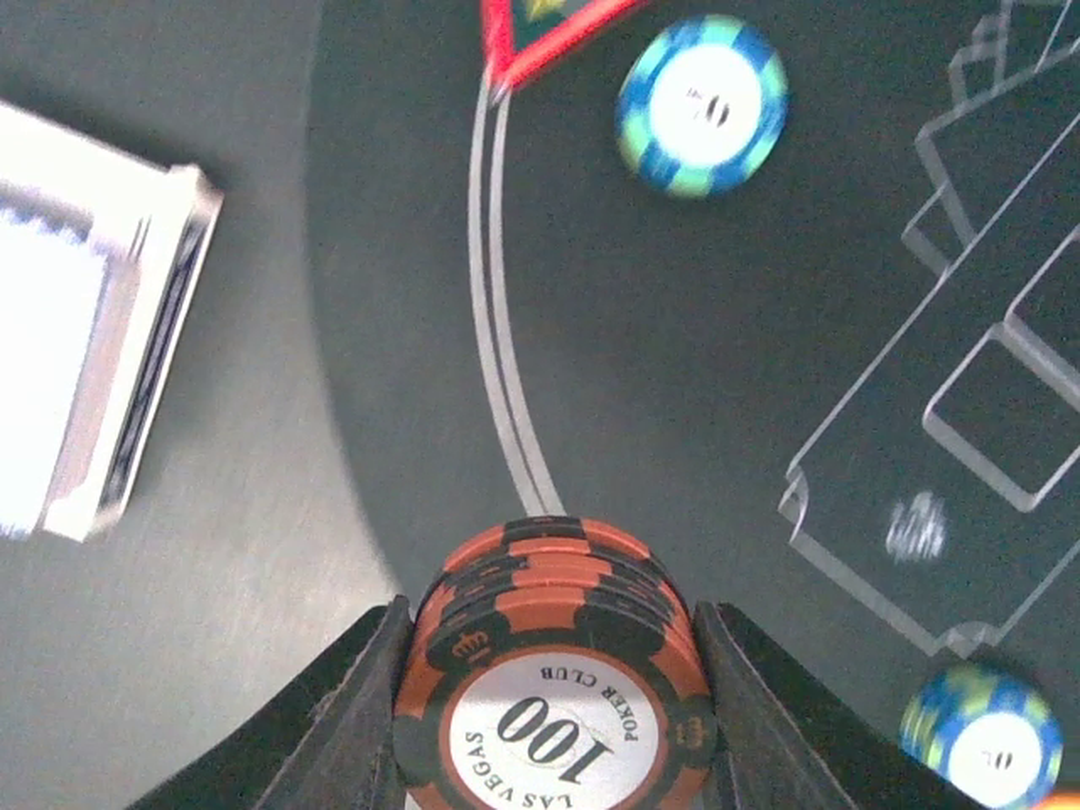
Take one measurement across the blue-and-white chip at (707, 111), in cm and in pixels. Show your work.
Real size: about 4.0 cm
Endpoints: (638, 59), (766, 155)
Apparent size = sqrt((766 - 638)^2 + (155 - 59)^2) = 160 px
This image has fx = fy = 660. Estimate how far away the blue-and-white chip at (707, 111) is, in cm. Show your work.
Depth = focal length * real size / apparent size = 660 * 4.0 / 160 = 16.5 cm
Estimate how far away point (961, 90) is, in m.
0.176
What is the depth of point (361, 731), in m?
0.073
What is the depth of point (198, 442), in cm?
18.1
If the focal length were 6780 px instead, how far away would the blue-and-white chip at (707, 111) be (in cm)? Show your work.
Depth = focal length * real size / apparent size = 6780 * 4.0 / 160 = 169.5 cm
